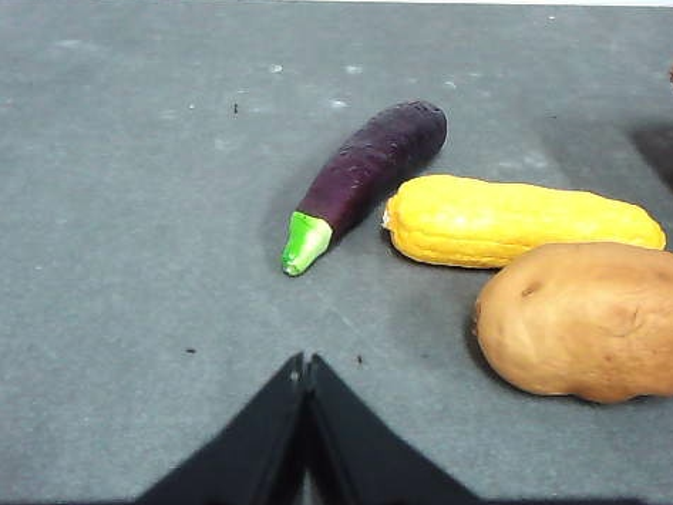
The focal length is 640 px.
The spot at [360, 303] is 0 centimetres above the table.
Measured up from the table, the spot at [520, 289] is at 4 centimetres.
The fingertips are 10 centimetres off the table.
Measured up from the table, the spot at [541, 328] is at 4 centimetres.
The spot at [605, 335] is 4 centimetres above the table.
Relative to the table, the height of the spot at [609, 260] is 5 centimetres.
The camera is 20 centimetres above the table.
